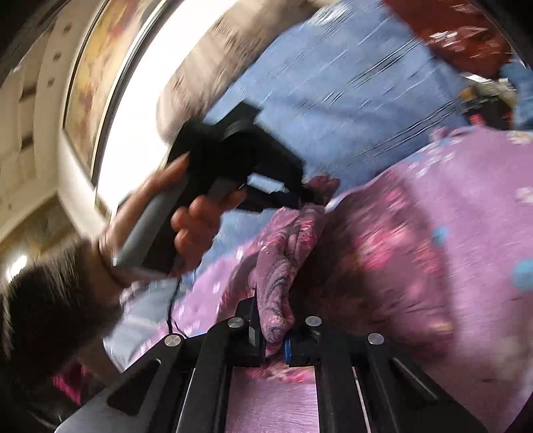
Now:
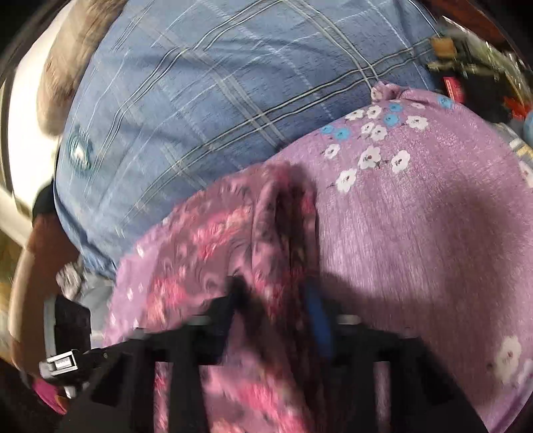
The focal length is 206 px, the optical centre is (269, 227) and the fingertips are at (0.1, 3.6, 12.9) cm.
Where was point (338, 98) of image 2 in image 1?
[414, 139]
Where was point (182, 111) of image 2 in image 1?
[314, 140]
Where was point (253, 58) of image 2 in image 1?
[361, 112]
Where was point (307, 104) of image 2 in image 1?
[397, 142]
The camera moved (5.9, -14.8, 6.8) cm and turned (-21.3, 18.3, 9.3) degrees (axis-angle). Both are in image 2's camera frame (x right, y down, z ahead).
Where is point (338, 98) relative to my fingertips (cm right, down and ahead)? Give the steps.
Same point in image 1: (414, 139)
Lens distortion: too large to triangulate
Depth by eye ≈ 19.2 cm
Right of the camera ≈ 7.9 cm
Down from the camera ≈ -14.8 cm
Offset = (right, down, depth) - fingertips = (7.9, -14.8, 19.2) - (0.1, 3.6, 12.9) = (7.8, -18.4, 6.3) cm
Is that point where the fingertips would close? no
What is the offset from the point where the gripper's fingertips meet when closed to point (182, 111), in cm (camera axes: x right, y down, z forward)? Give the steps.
Same point in image 1: (314, 140)
Lens distortion: too large to triangulate
Depth by eye ≈ 22.8 cm
Right of the camera ≈ -11.8 cm
Down from the camera ≈ -15.8 cm
Offset = (right, down, depth) - fingertips = (-11.8, -15.8, 22.8) - (0.1, 3.6, 12.9) = (-11.9, -19.4, 9.9) cm
Is that point where the fingertips would close? no
